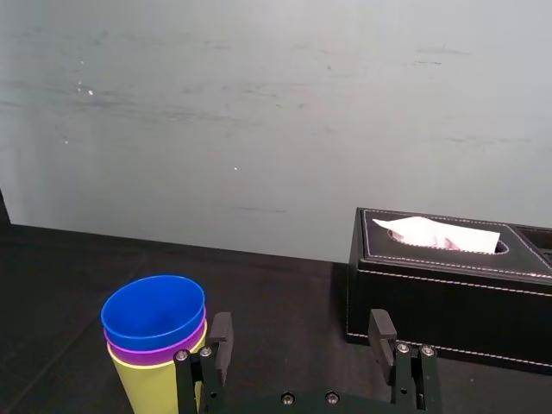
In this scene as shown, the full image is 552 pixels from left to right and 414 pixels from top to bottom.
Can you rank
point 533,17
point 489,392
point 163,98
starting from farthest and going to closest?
point 163,98, point 533,17, point 489,392

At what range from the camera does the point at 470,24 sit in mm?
550

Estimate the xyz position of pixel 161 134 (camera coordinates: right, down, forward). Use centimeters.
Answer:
(-25.2, -16.8, 72.5)

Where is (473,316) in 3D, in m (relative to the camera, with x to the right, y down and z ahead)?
(0.172, 0.092, 0.299)

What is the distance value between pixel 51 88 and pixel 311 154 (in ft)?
1.914

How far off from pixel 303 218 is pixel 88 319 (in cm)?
47.4

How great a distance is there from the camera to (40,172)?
822mm

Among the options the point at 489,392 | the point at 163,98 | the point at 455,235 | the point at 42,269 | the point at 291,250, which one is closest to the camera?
the point at 489,392

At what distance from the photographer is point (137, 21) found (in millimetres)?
644

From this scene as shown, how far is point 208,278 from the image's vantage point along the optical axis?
0.426m

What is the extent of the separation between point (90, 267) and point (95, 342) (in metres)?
0.142

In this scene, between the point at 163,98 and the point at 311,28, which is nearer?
the point at 311,28

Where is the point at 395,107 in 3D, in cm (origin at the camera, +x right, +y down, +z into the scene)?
(21.2, -19.2, 61.9)

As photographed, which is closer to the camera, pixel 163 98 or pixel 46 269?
pixel 46 269

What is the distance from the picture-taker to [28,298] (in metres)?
0.377

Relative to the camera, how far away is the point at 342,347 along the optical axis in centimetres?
33.1

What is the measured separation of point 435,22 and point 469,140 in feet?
0.693

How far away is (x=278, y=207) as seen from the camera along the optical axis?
74.1 centimetres

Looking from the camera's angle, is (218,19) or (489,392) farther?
(218,19)

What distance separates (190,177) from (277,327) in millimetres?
486

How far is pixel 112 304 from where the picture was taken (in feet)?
0.724

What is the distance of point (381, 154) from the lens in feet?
2.156

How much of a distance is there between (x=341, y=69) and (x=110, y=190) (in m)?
0.585
